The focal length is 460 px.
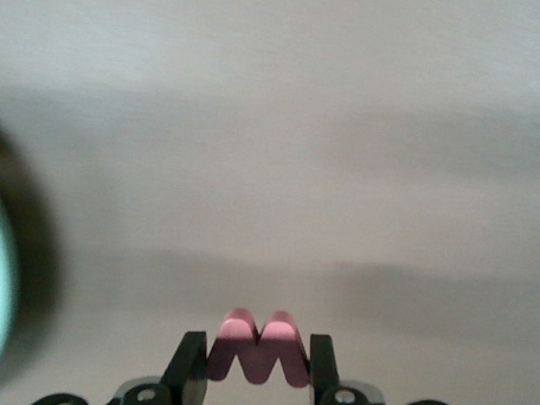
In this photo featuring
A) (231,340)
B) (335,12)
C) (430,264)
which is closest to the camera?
(231,340)

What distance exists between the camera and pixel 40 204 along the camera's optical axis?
24.2cm

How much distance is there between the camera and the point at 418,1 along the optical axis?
19.6cm

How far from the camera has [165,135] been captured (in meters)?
0.23

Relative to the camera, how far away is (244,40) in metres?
0.21

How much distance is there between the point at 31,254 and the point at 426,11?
0.761 feet

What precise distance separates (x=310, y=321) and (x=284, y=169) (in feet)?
0.26

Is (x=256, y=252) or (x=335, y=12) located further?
(x=256, y=252)

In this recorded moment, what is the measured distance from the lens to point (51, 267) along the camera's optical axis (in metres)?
0.25

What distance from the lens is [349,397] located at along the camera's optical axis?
4.56 inches

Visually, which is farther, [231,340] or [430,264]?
[430,264]

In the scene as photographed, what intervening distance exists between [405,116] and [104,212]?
157mm

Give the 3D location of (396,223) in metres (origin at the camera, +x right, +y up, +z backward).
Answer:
(0.061, -0.010, -0.220)

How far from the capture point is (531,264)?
0.706 feet

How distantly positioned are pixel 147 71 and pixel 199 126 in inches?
1.39

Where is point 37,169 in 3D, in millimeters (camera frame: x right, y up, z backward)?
(-119, 17, -238)

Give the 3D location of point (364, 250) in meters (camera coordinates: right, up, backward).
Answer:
(0.046, -0.024, -0.225)

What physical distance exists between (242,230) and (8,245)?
117 millimetres

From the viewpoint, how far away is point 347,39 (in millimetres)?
204

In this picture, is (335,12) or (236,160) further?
(236,160)

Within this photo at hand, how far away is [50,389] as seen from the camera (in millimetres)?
269

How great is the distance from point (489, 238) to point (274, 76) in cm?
12.8

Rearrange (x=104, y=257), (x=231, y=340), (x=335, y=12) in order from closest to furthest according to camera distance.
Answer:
(x=231, y=340), (x=335, y=12), (x=104, y=257)
